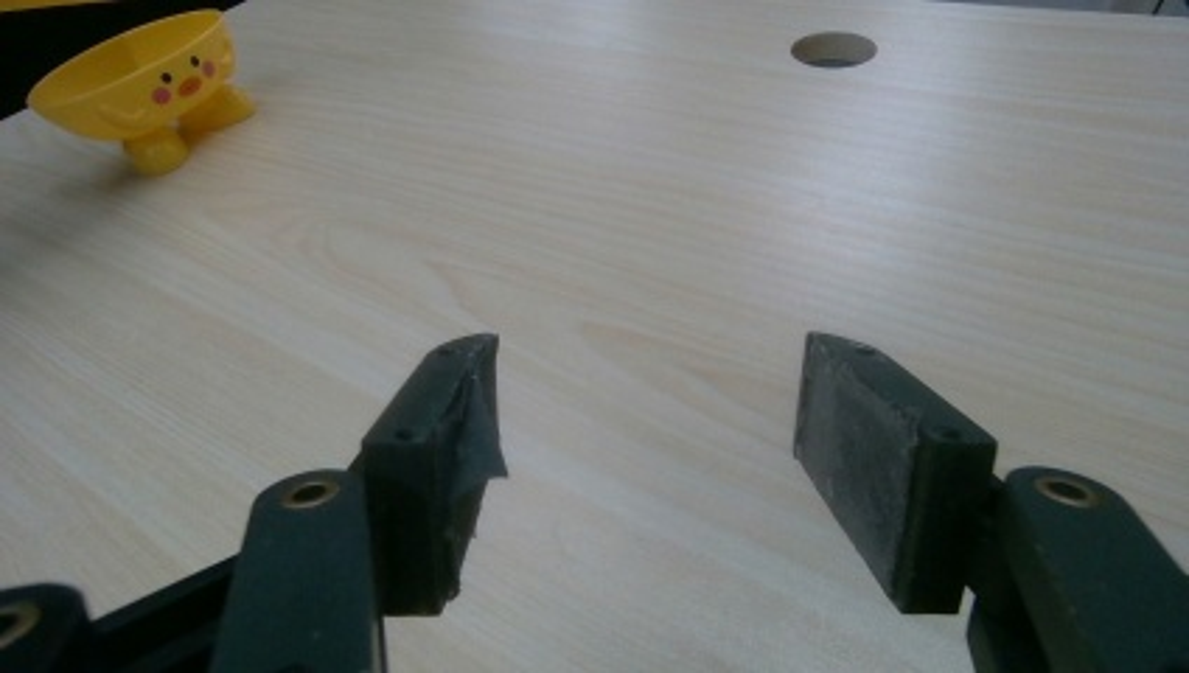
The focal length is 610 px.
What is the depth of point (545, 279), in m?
0.268
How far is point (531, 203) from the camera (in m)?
0.306
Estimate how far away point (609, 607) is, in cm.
17.4
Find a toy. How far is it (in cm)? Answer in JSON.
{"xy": [141, 91], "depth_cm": 34.3}
